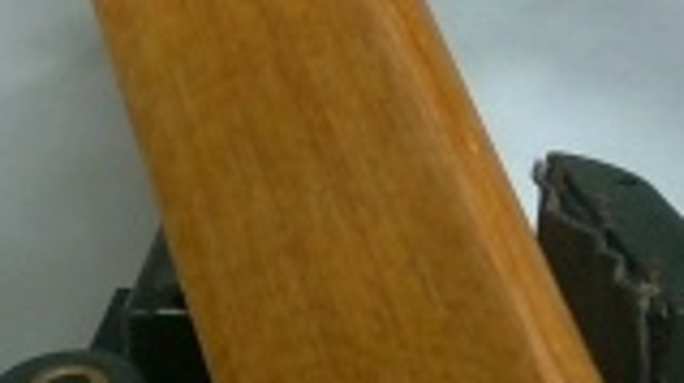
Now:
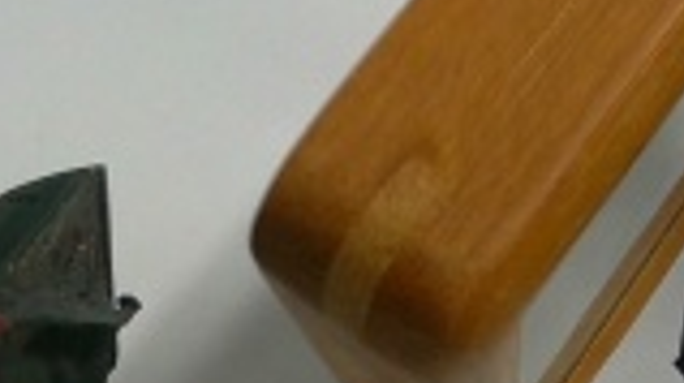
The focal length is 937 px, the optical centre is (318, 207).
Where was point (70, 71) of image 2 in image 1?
out of view
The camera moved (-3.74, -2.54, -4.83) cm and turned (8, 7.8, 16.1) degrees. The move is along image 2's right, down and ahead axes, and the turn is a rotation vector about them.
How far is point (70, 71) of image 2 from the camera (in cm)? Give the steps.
Match in image 1: out of view, so can't triangulate
Depth by eye ≈ 31.4 cm
